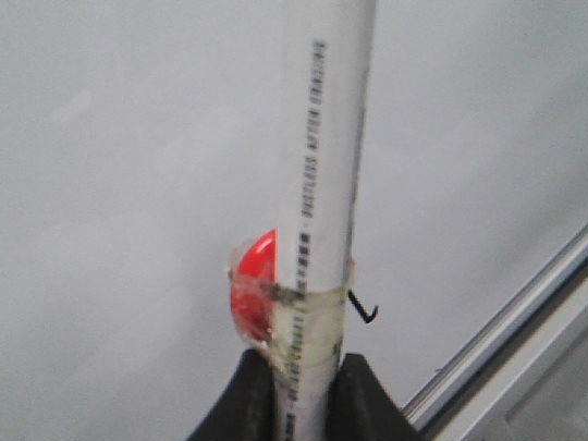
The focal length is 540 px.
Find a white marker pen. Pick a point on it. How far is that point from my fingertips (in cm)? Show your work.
Where the fingertips would meet: pixel (303, 391), depth ≈ 11.6 cm
White marker pen: pixel (328, 32), depth ≈ 7.9 cm
Ahead = object depth − fingertip depth = 7.9 − 11.6 = -3.7 cm
Right of the fingertips ≈ 0.4 cm
Down from the fingertips ≈ -6.4 cm
Total distance = √(ahead² + right² + down²) = √((-3.7)² + 0.4² + (-6.4)²) = 7.4 cm
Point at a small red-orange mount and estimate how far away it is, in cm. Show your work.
Location: (250, 302)
Edge pixels: (246, 335), (258, 238)
Size in pixels = √((258 − 246)² + (335 − 238)²) = 98 px
Actual size ≈ 2.0 cm
Depth = focal length × actual size ÷ size in pixels = 540 × 2.0 ÷ 98 = 11.0 cm
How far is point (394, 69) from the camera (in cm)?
22.0
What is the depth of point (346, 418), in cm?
9.1
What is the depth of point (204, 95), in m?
0.183
